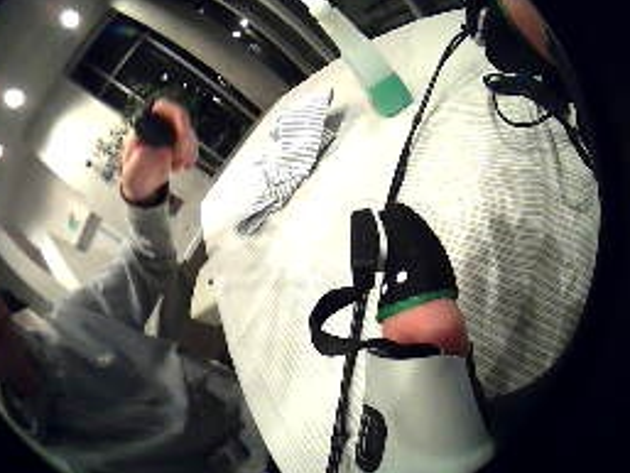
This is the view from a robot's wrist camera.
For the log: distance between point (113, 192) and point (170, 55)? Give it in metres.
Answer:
2.530
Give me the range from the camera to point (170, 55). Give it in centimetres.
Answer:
157.6
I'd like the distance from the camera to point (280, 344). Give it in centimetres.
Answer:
17.8
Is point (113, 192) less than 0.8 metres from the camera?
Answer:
no
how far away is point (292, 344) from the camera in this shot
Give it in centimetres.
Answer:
16.9
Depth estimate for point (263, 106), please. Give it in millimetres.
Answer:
2264
